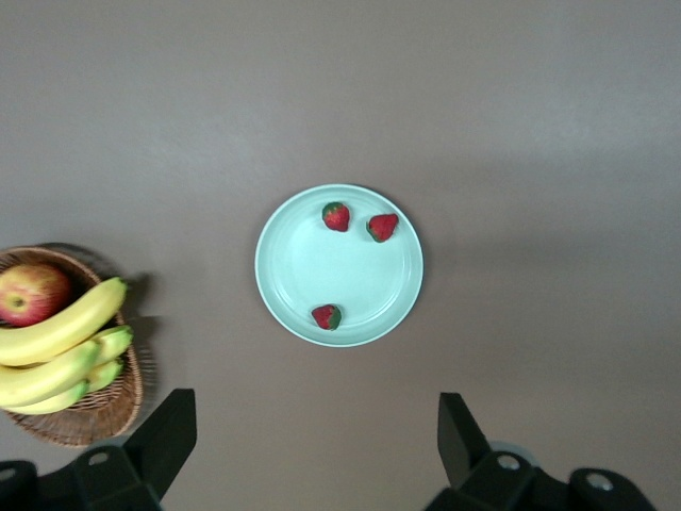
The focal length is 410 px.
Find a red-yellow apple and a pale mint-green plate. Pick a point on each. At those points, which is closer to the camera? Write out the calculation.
Red-yellow apple: pixel (32, 292), depth ~ 46.2 cm
Pale mint-green plate: pixel (319, 265), depth ~ 51.0 cm
Compare the depths: 46.2 < 51.0
Closer to the camera: red-yellow apple
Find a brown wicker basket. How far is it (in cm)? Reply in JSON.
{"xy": [86, 427], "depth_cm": 56.1}
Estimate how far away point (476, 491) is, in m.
0.090
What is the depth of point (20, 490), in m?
0.093
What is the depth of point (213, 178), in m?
0.496
